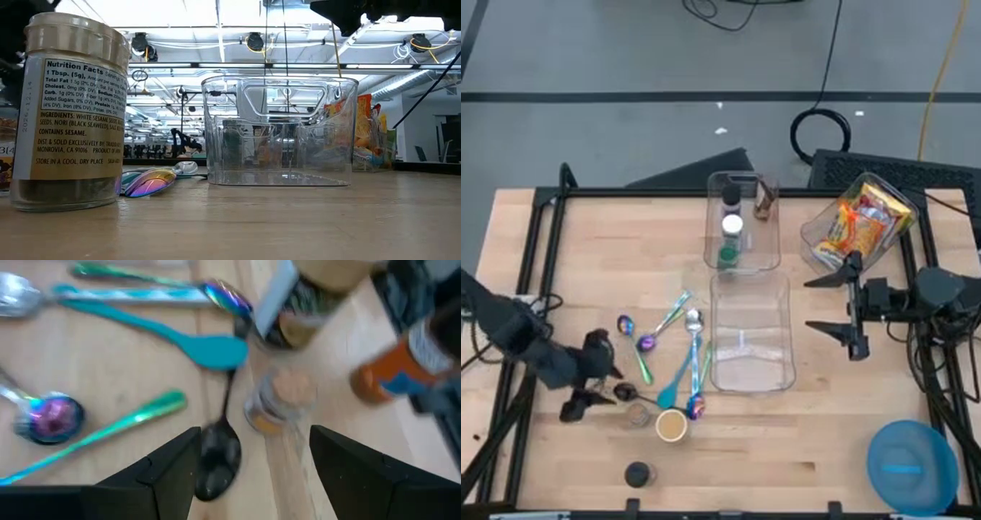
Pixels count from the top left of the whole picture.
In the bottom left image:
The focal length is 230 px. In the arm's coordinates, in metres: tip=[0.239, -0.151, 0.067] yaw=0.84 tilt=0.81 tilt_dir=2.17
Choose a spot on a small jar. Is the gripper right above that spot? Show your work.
Small jar: at (279, 397)
Spot straight below the gripper: (223, 455)
Error right in the image ≈ 0.024 m
Error up in the image ≈ 0.028 m
Image right, in the arm's axes = (cos(yaw), sin(yaw)) = (cos(0.84), sin(0.84)) = (0.667, 0.745)
Image up, in the arm's axes = (-sin(yaw), cos(yaw)) = (-0.745, 0.667)
Move = error right × image right + error up × image up = 0.024 × (0.667, 0.745) + 0.028 × (-0.745, 0.667) = (-0.005, 0.037) m
New position = tip + move = (0.239, -0.151) + (-0.005, 0.037) = (0.234, -0.114) m
Distance to move = √((-0.005)² + 0.037²) = 0.037 m
Lined up (within 0.02 m)? 0.037 ≥ 0.02, so no
